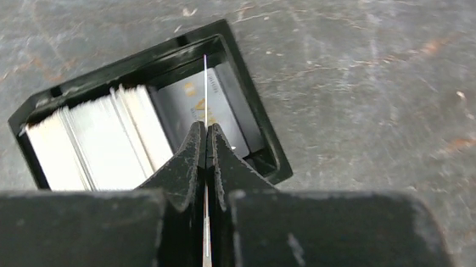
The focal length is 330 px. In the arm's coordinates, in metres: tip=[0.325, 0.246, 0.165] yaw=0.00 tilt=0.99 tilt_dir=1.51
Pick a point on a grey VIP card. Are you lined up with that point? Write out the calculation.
Grey VIP card: pixel (181, 100)
Where the gripper would land, going straight down: (192, 129)
Offset right in the picture ≈ -0.010 m
Offset up in the picture ≈ 0.025 m
Picture right, in the arm's axes = (cos(yaw), sin(yaw)) = (cos(0.00), sin(0.00)) = (1.000, 0.000)
Picture up, in the arm's axes = (-sin(yaw), cos(yaw)) = (0.000, 1.000)
Move = offset right × picture right + offset up × picture up = -0.010 × (1.000, 0.000) + 0.025 × (0.000, 1.000) = (-0.010, 0.025) m
New position = tip + move = (0.325, 0.246) + (-0.010, 0.025) = (0.315, 0.271) m
Length of the move = √((-0.010)² + 0.025²) = 0.027 m
Lined up (within 0.02 m)? 0.027 ≥ 0.02, so no
